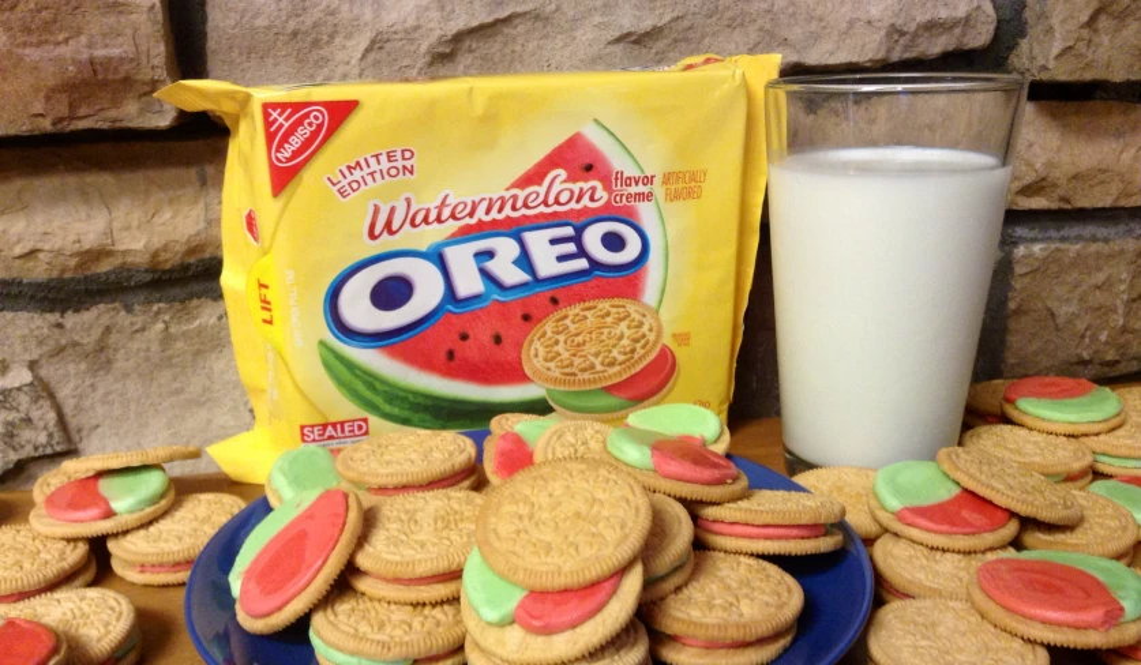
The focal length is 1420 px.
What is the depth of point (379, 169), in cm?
53.3
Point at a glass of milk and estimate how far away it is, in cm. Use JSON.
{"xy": [884, 254], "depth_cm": 51.8}
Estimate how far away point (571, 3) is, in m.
0.579
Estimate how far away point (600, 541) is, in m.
0.422
